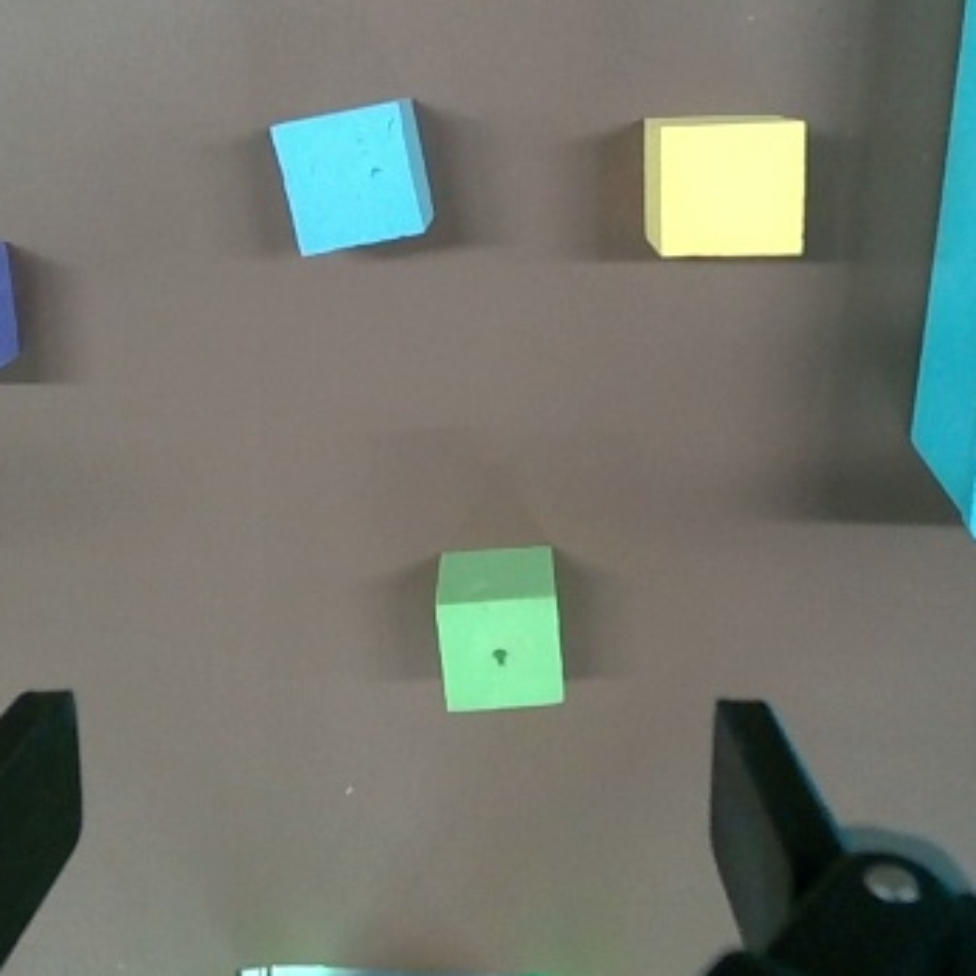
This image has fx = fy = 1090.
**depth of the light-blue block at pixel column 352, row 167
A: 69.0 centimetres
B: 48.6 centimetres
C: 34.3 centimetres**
B

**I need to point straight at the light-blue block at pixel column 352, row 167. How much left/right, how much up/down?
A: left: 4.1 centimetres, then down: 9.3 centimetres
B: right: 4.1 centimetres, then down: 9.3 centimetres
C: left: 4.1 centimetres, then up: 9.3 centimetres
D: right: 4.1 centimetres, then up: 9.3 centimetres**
C

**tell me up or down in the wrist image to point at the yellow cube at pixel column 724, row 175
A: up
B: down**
A

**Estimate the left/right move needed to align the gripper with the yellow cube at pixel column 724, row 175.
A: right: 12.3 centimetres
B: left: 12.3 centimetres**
A

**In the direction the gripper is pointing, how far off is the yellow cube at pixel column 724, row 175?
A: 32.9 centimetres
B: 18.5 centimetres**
A

